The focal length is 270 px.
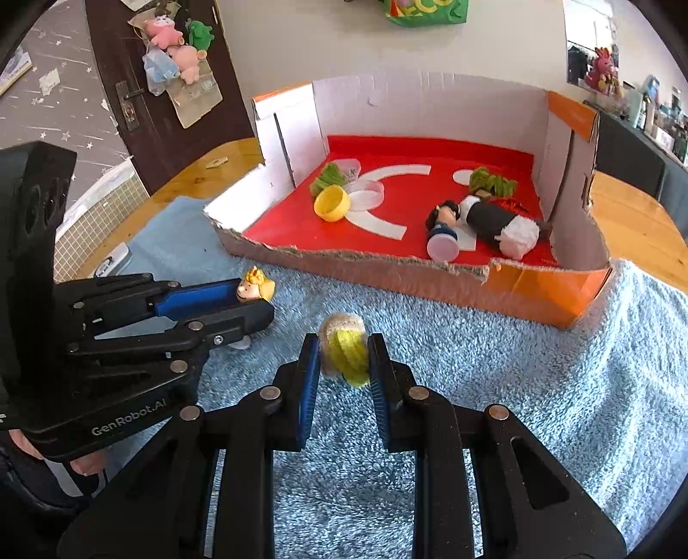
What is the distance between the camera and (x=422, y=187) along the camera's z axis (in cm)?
24.4

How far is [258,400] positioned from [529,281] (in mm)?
119

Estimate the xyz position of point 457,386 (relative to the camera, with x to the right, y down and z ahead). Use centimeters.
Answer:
(5.9, 5.7, 11.7)

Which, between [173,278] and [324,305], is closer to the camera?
[324,305]

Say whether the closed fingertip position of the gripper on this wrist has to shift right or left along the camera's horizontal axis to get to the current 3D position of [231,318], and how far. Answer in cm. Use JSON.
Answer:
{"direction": "left", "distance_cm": 5.5}

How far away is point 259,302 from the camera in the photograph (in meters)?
0.138

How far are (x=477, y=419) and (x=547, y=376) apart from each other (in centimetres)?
7.5

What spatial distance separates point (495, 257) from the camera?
160 millimetres

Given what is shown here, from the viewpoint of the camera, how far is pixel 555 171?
16.9cm

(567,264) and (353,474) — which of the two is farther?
(567,264)

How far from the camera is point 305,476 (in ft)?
0.324

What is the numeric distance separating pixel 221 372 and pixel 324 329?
8.2 centimetres

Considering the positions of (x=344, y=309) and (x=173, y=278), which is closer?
(x=344, y=309)

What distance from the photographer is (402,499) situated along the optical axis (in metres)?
0.084

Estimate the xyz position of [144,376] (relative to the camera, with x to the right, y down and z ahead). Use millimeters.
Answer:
(-71, 37, 70)

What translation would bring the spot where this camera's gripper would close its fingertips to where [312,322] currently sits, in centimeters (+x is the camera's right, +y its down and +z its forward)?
(-1.9, -0.7, 3.2)

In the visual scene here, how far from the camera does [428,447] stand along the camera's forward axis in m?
0.054

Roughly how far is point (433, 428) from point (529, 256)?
0.151 metres

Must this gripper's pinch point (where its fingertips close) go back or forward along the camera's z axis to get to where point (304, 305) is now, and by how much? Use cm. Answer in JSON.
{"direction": "forward", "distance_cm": 4.2}

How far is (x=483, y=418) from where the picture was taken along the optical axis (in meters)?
0.065

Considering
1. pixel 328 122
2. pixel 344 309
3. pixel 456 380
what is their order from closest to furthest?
1. pixel 456 380
2. pixel 344 309
3. pixel 328 122

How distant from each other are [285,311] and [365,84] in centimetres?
26.3

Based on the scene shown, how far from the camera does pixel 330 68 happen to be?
3.381ft

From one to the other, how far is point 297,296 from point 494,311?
0.128m

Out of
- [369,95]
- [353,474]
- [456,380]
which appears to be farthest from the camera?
[369,95]

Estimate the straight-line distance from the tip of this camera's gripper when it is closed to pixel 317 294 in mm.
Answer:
55

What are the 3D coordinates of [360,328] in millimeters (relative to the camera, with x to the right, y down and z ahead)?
(8, 24, 115)
